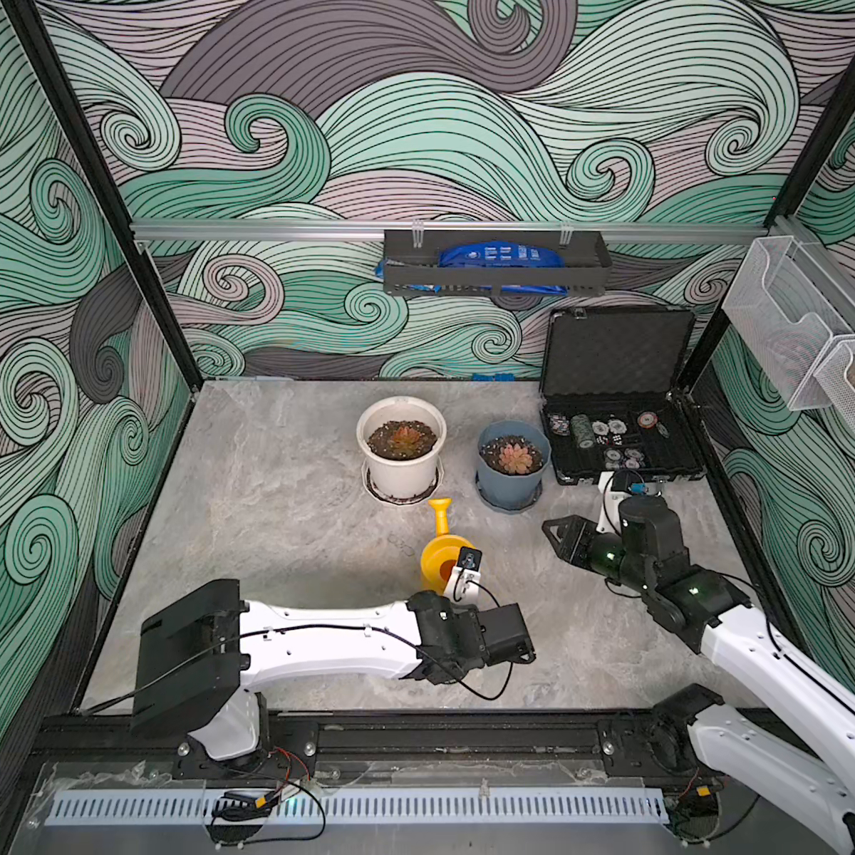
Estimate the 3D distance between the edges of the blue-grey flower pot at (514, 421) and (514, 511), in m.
0.175
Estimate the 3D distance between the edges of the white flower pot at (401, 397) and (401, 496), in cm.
19.5
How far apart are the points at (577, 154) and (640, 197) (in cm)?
15.1
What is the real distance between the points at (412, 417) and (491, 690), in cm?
50.0
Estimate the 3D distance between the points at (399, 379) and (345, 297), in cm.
24.7
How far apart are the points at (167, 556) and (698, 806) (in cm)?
92.4
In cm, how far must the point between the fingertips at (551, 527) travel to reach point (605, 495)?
12.2
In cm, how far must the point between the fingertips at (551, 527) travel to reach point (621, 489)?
14.2
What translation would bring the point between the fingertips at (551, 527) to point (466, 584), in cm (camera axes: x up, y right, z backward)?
-4.9, -14.4, 13.1
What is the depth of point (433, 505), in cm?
88.5
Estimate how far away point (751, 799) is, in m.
0.707
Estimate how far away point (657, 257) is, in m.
1.033
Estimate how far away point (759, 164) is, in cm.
89.8
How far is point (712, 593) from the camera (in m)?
0.573
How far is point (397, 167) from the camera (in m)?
0.902
